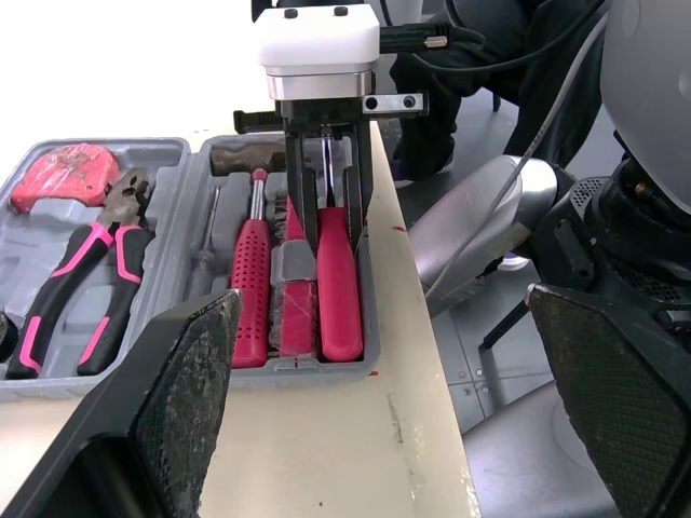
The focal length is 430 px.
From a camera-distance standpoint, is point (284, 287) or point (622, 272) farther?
point (622, 272)

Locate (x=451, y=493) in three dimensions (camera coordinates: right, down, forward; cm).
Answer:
(4.6, 10.2, 18.6)

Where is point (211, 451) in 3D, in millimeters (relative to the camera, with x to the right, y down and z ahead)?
(-26, 36, 79)

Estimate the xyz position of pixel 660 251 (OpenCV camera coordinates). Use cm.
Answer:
(19.6, -0.6, 26.3)

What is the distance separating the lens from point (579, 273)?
30.7 cm

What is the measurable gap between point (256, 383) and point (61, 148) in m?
0.235

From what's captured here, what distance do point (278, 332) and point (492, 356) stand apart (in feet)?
2.699

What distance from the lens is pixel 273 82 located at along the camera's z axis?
15.9 centimetres

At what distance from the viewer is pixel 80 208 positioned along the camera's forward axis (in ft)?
0.883

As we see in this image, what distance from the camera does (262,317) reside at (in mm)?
221

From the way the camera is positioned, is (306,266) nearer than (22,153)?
Yes

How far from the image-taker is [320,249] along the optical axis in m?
0.237

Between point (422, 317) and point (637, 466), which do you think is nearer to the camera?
point (637, 466)

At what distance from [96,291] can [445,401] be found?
0.197 metres

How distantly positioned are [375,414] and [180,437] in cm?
15.1

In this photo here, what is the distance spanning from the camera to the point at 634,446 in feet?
0.220

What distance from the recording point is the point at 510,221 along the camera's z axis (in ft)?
1.250

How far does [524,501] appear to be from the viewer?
28.6 centimetres

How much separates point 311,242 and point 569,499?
22.9 centimetres

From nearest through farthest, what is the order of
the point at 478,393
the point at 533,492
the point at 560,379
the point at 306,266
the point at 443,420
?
the point at 560,379, the point at 443,420, the point at 306,266, the point at 533,492, the point at 478,393

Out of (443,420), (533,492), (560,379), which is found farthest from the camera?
(533,492)

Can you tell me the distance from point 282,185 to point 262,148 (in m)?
0.040

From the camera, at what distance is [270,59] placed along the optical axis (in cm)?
14.8
